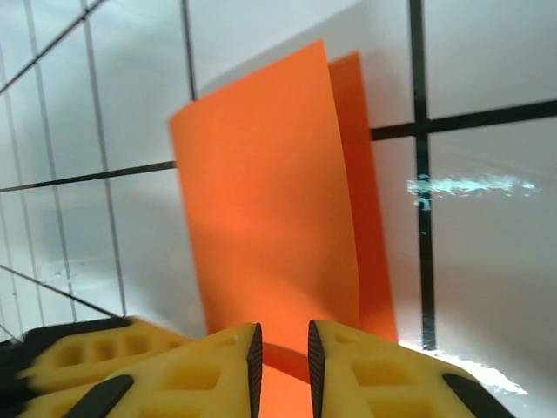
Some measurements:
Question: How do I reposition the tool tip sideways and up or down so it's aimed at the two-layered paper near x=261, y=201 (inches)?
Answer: You point straight at the two-layered paper near x=261, y=201 after moving 0.3 inches left and 0.7 inches up.

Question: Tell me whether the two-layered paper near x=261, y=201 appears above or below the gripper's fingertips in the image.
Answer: The two-layered paper near x=261, y=201 appears above the gripper's fingertips in the image.

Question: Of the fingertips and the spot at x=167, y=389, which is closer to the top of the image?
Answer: The fingertips are nearer the top of the image than the spot at x=167, y=389.

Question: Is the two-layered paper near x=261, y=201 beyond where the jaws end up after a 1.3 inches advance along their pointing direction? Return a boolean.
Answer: true

